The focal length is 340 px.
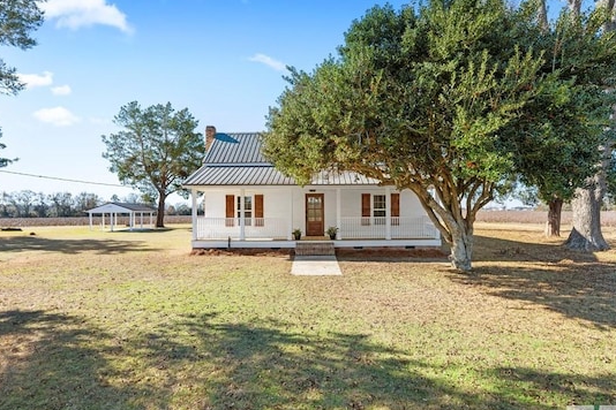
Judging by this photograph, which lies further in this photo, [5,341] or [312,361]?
[5,341]

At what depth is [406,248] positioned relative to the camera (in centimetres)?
1564

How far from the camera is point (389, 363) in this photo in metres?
4.63

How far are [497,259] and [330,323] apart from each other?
10.2 m

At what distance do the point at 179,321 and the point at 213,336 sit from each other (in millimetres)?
1116

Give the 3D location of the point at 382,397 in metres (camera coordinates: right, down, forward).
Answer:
(0.84, 2.18, 3.79)

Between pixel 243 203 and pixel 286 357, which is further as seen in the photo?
pixel 243 203

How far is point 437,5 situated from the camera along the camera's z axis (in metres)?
8.30

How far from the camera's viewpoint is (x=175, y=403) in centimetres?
378

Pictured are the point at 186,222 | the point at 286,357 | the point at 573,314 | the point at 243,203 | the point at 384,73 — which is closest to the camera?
the point at 286,357

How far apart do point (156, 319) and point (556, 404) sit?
6328 millimetres

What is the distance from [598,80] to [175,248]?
18.3m

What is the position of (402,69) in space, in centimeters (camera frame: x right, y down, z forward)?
(237, -342, 854)

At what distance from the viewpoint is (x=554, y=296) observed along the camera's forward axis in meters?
8.04

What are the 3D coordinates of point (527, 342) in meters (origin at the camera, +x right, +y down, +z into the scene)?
(3.50, 2.19, 5.30)

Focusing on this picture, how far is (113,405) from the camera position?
148 inches

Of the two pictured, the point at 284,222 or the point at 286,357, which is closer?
the point at 286,357

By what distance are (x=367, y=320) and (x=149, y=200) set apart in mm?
39193

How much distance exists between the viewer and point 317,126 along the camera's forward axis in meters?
9.25

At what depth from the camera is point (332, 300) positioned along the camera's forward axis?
790 cm

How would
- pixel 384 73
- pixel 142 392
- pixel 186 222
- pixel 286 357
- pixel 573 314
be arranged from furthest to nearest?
pixel 186 222
pixel 384 73
pixel 573 314
pixel 286 357
pixel 142 392

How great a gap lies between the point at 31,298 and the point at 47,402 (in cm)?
554

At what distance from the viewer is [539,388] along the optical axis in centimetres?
391
